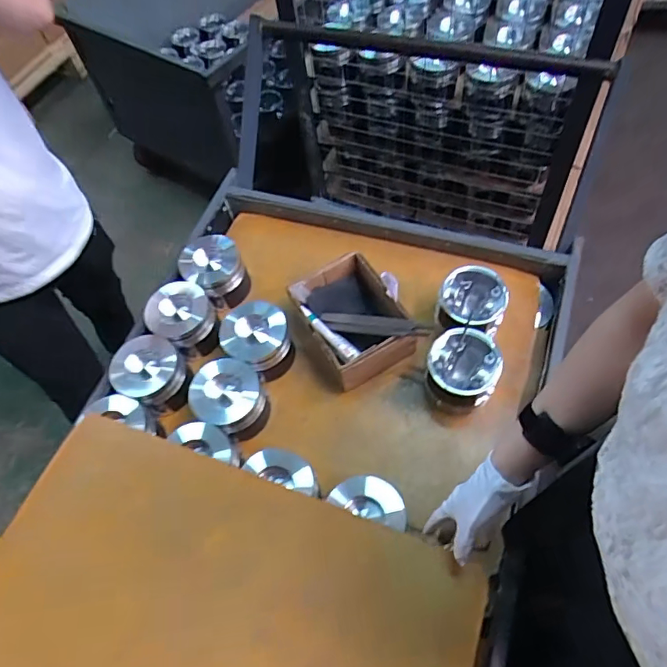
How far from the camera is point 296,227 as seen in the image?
1114 millimetres

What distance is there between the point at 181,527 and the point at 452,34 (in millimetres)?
1149

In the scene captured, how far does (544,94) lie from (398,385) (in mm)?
686

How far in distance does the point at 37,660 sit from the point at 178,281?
0.589 metres

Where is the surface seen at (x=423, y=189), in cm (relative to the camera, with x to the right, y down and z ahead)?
(25.3, -40.5, 144.2)

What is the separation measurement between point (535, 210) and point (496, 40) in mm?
416

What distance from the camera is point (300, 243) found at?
1.098 metres

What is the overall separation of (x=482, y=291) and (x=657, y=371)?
598 millimetres

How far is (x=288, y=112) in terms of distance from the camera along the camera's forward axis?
170.0 cm

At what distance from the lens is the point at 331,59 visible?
3.941 ft

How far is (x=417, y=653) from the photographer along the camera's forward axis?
613mm

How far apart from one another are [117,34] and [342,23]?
105.6 cm

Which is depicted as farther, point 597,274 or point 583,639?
point 597,274

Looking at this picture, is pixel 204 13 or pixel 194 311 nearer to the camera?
pixel 194 311

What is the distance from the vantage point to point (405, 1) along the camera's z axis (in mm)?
1219

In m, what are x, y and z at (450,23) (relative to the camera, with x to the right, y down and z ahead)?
(0.259, -0.688, 1.138)

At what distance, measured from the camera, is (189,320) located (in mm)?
929

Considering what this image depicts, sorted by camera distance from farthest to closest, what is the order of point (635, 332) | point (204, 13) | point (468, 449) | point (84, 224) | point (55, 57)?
point (55, 57) → point (204, 13) → point (84, 224) → point (468, 449) → point (635, 332)

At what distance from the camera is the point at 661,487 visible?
29.2 centimetres

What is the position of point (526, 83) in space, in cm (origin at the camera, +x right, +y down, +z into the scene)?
(40.2, -52.1, 106.6)

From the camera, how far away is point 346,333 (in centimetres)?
91.8

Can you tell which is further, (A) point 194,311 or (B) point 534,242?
(B) point 534,242

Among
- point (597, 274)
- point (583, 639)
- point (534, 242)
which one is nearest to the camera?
point (583, 639)
